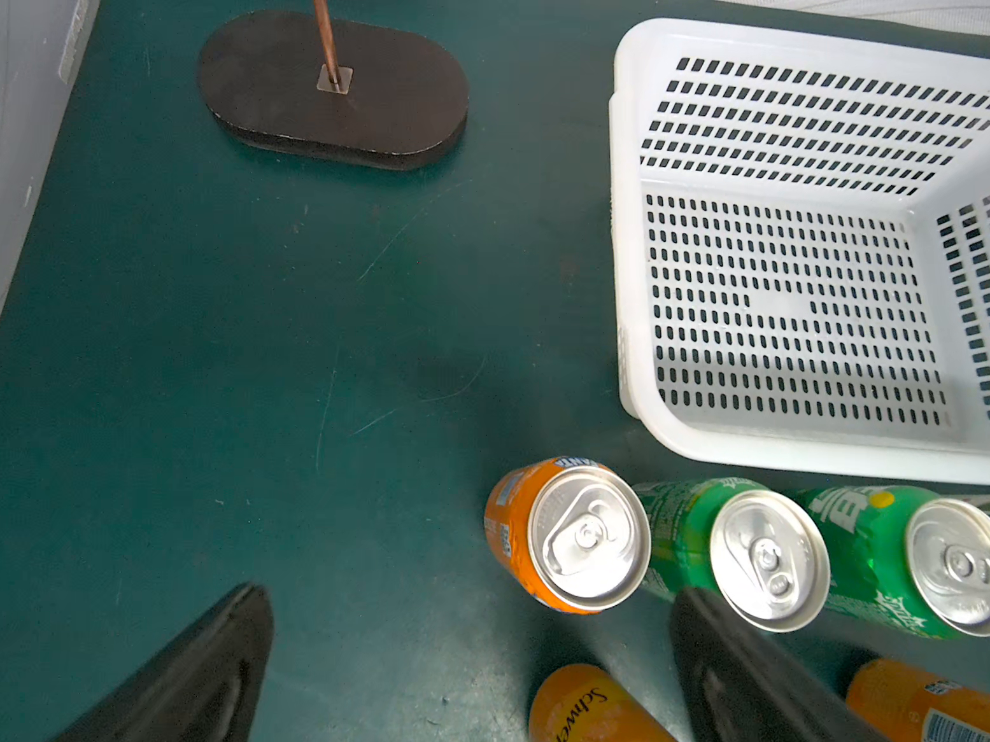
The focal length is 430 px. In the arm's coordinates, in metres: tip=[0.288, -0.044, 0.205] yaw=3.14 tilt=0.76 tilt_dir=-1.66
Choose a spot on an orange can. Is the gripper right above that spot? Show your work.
Orange can: at (947, 722)
Going straight down, the gripper lands at: (448, 543)
Error right in the image ≈ 0.260 m
Error up in the image ≈ -0.083 m
Image right, in the arm's axes = (cos(yaw), sin(yaw)) = (cos(3.14), sin(3.14)) = (-1.000, 0.002)
Image up, in the arm's axes = (-sin(yaw), cos(yaw)) = (-0.002, -1.000)
Move = error right * image right + error up * image up = 0.260 * (-1.000, 0.002) + (-0.083) * (-0.002, -1.000) = (-0.260, 0.084) m
Target = tip + move = (0.288, -0.044) + (-0.260, 0.084) = (0.028, 0.040) m
Length of the move = sqrt((-0.260)^2 + 0.084^2) = 0.273 m
Lined up (within 0.02 m)? 0.273 >= 0.02, so no
